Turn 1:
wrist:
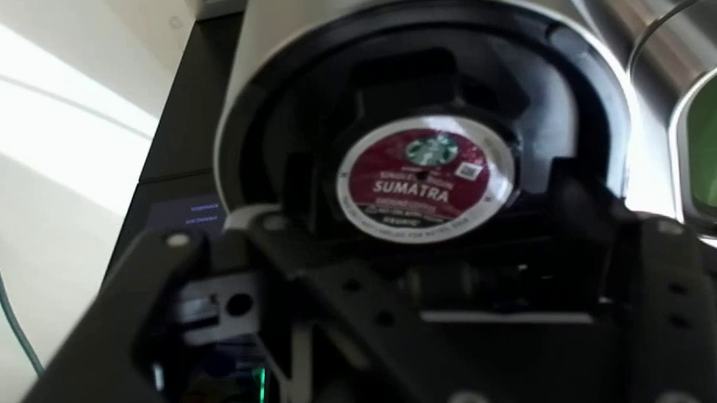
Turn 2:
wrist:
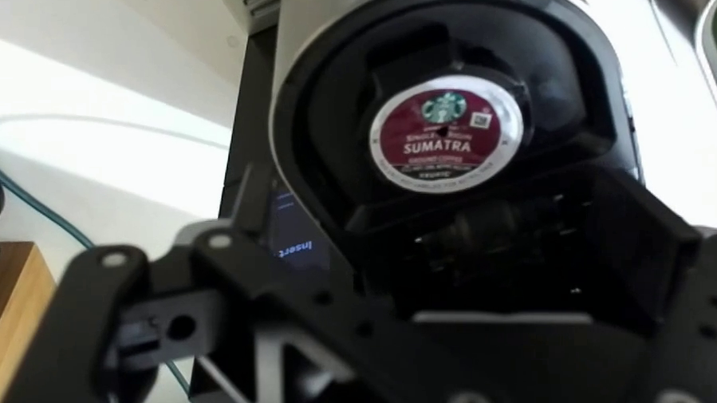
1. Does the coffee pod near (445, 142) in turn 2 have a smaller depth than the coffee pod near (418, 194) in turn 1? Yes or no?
No.
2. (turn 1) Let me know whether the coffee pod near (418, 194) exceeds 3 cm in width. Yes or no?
Yes.
